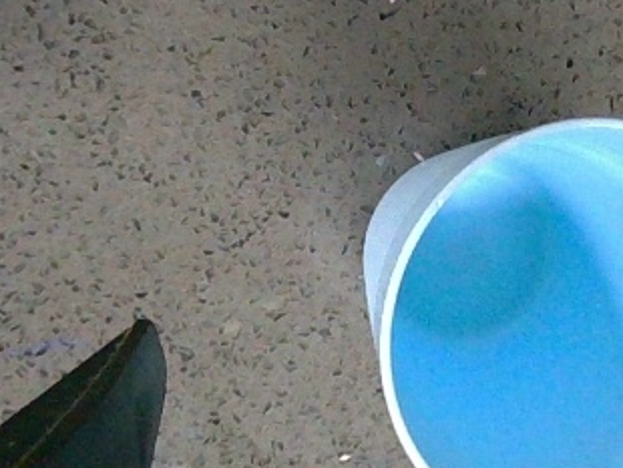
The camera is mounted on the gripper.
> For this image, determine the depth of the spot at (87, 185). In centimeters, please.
20.7 cm
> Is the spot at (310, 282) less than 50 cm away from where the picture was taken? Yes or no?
yes
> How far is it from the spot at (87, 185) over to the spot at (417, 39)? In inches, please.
3.6 in
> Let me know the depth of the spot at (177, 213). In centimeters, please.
21.0 cm
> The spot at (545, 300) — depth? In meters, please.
0.211 m
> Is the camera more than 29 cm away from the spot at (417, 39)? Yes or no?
no
